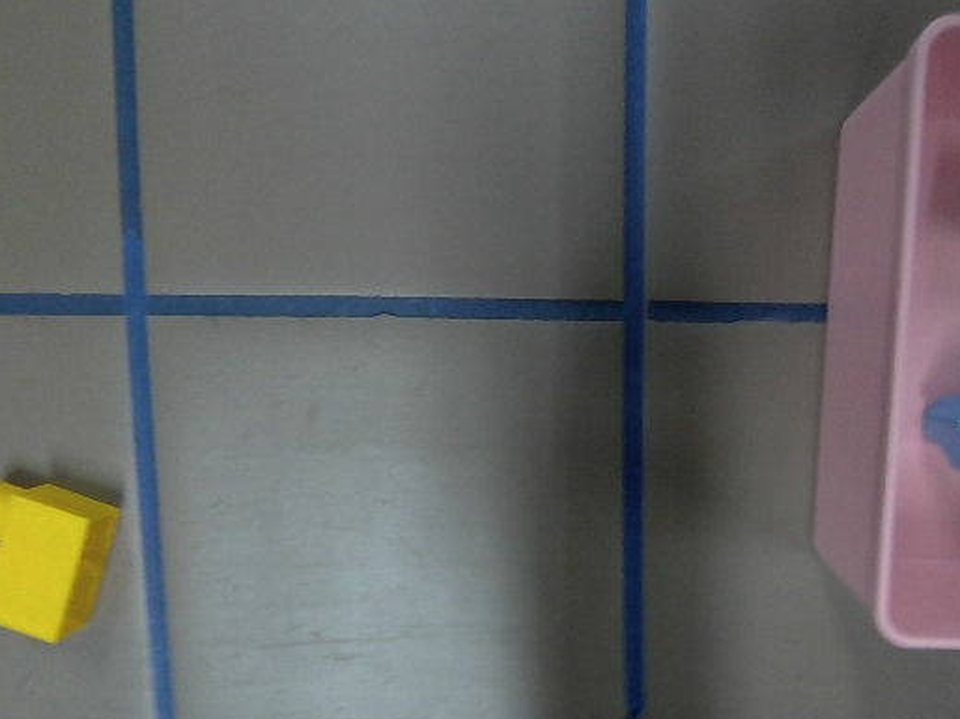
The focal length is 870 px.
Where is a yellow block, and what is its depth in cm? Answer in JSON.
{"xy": [36, 579], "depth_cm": 39.6}
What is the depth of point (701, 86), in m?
0.413
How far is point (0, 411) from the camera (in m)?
0.418
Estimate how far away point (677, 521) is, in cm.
43.7
